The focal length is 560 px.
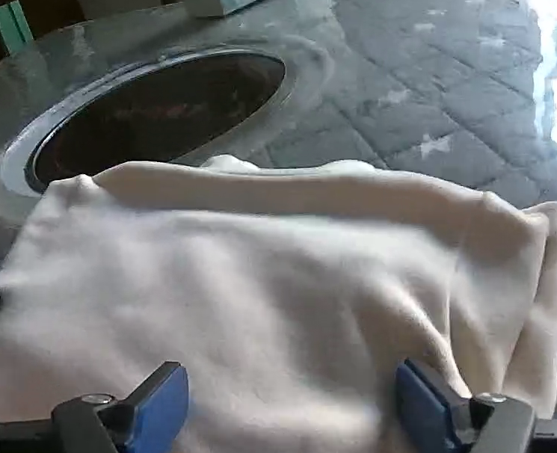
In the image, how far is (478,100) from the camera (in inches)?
12.72

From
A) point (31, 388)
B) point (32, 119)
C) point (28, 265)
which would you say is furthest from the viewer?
point (32, 119)

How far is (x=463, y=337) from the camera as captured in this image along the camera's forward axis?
0.156m

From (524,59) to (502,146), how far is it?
0.413 ft

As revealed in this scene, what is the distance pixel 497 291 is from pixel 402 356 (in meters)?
0.050

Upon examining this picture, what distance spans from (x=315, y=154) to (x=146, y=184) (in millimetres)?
97

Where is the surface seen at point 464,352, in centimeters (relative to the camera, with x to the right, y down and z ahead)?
(5.3, 3.6, 15.0)

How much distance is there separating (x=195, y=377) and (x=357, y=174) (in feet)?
0.372

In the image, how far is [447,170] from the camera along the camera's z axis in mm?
270

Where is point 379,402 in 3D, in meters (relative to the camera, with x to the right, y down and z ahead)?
(0.027, 0.047, 0.141)

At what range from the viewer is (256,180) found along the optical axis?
0.247 m

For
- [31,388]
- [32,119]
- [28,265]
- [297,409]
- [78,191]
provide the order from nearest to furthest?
[297,409], [31,388], [28,265], [78,191], [32,119]

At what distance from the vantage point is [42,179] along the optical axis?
1.321ft

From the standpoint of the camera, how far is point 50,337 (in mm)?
192

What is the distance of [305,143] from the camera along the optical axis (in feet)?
1.077

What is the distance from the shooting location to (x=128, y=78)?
539 millimetres

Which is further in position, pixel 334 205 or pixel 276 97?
pixel 276 97

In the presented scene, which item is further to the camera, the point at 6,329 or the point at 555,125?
the point at 555,125

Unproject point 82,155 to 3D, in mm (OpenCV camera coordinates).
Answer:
(-154, -56, 417)

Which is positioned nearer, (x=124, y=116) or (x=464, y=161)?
(x=464, y=161)

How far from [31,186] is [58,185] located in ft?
0.365

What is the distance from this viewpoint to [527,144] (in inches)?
10.78

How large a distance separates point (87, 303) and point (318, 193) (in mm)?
105
